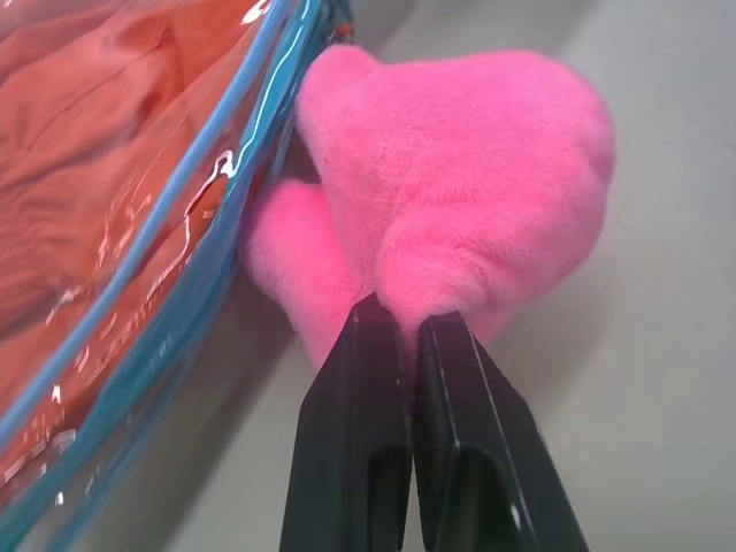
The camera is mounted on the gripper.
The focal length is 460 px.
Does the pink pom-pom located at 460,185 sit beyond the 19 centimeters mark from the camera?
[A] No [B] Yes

[A] No

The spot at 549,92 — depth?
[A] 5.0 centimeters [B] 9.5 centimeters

[B] 9.5 centimeters

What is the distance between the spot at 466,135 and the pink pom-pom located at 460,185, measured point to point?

1.1 centimeters

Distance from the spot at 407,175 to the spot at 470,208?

1.6 centimeters

